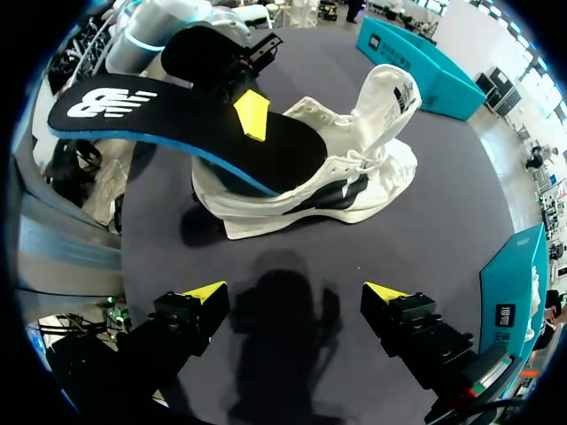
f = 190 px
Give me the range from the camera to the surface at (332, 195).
184mm.
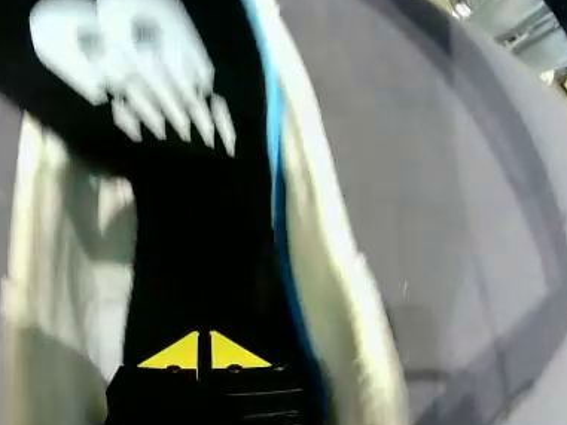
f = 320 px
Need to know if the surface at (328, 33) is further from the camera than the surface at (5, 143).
Yes.
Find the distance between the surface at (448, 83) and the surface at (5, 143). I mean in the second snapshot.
327mm.
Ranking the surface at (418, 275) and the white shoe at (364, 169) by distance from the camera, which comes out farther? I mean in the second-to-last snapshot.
The surface at (418, 275).
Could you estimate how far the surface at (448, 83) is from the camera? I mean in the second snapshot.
230mm.
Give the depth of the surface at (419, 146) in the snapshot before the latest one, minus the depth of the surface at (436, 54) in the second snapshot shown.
61mm.
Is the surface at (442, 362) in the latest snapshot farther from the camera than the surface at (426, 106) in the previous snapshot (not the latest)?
No.
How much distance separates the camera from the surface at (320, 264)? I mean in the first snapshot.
225mm.
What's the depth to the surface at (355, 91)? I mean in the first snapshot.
326mm.
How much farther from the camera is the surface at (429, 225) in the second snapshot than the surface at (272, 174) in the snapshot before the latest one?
53mm.
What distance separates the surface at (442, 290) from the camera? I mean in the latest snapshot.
189mm.
